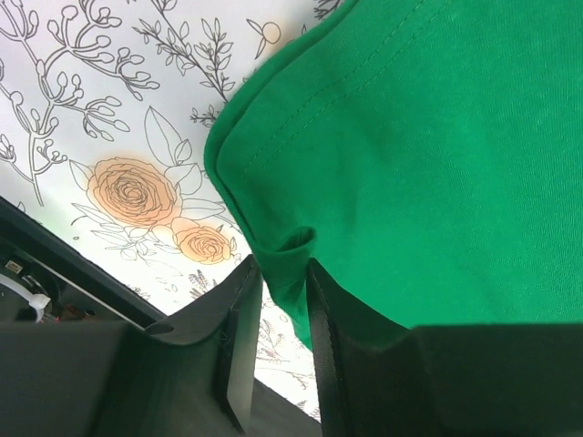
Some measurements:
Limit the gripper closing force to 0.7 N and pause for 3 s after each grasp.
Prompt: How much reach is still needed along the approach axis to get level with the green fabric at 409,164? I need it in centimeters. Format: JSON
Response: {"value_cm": 2.9}

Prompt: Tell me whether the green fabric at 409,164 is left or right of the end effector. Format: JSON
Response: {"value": "right"}

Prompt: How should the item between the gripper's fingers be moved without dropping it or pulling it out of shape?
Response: Keep a firm grip and lift slowly.

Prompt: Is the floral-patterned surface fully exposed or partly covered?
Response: Partly covered

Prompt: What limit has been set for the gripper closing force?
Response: The gripper closing force is limited to 0.7 N.

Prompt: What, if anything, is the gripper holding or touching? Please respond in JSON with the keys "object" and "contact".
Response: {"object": "green cloth", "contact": "holding"}

